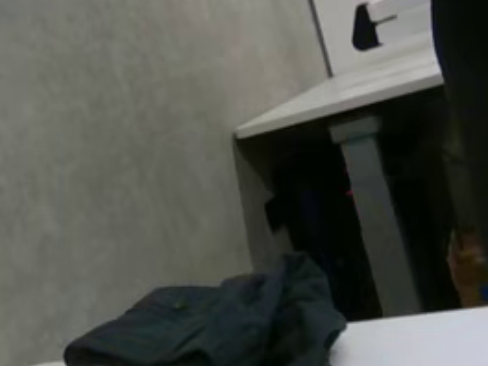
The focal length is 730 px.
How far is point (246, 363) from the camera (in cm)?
59.0
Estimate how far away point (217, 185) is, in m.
1.651
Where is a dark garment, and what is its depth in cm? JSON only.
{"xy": [202, 357], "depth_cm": 59.6}
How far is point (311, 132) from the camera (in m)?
1.925
